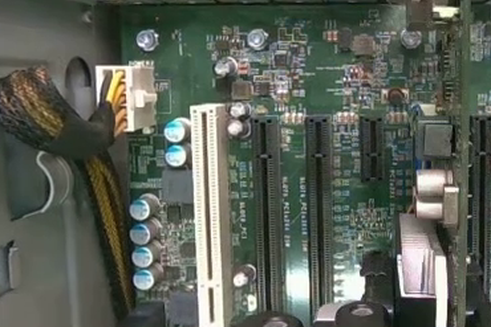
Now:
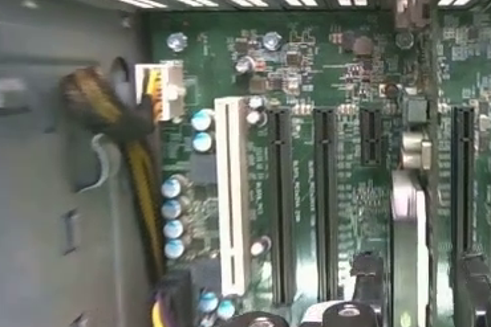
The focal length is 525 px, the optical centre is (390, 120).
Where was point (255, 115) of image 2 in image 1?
[237, 125]
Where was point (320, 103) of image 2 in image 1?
[313, 111]
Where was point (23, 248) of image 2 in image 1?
out of view
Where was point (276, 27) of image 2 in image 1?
[262, 22]
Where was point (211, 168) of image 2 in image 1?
[187, 186]
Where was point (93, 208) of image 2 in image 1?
[43, 234]
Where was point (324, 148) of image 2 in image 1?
[318, 163]
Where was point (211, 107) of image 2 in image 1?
[186, 116]
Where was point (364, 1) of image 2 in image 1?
out of view
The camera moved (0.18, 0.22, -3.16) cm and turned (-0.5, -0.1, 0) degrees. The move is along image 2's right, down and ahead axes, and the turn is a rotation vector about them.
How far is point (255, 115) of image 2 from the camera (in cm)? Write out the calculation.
In image 1: (237, 125)
Lens distortion: small
Corrected for the turn = (237, 125) rotated by (0.5, 0.1, 0) degrees = (238, 120)
Shift in x = 238 - 255 = -17 px
Pixels from centre = 238 - 390 = -152 px
Depth = (focal length * move right - pixels from centre * move ahead) / shift = (525 * 0.18 - (-152) * (-3.16)) / (-17) = (94.5 - 480.32) / (-17) = -385.82 / (-17) = 22.7 cm
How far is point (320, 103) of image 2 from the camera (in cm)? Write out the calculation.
In image 1: (313, 111)
Lens distortion: small
Corrected for the turn = (313, 111) rotated by (0.5, 0.1, 0) degrees = (314, 106)
Shift in x = 314 - 320 = -6 px, too small to triangulate
Depth ≈ 23.4 cm
